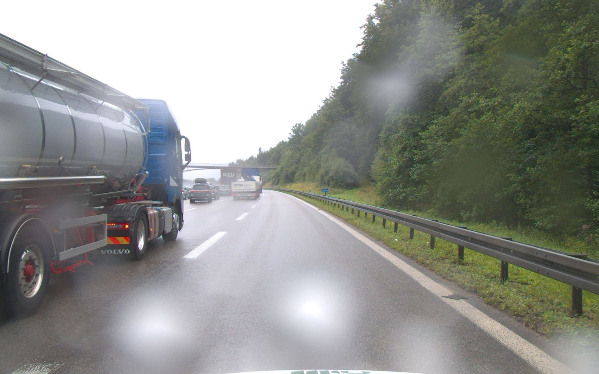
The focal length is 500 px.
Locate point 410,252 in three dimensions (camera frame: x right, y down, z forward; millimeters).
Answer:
(2383, 1474, 11374)

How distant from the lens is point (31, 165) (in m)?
6.47

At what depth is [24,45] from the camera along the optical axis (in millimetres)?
6037

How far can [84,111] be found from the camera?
828cm

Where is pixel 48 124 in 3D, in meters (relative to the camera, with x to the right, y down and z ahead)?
(-3.43, -0.77, 6.75)

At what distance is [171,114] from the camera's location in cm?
1357

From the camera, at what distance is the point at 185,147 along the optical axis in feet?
48.7

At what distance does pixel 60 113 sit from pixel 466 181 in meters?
18.7

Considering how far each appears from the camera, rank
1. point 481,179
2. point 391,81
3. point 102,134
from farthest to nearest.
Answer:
point 391,81 → point 481,179 → point 102,134

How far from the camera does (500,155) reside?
21.0 meters

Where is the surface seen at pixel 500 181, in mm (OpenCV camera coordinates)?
(7945, -95, 20388)

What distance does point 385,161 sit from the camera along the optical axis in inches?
1596

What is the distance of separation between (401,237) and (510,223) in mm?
10297

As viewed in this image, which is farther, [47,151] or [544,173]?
[544,173]

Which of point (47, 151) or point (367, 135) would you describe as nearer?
point (47, 151)

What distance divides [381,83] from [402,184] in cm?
3373

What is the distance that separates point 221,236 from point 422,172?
1638cm

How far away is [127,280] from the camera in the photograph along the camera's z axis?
943 cm

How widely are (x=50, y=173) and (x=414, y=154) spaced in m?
27.2

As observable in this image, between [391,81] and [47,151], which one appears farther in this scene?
[391,81]

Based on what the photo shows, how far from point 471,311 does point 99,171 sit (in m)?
6.52

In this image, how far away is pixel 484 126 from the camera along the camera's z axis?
2175 cm

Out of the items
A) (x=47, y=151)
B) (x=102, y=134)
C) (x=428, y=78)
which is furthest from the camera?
(x=428, y=78)
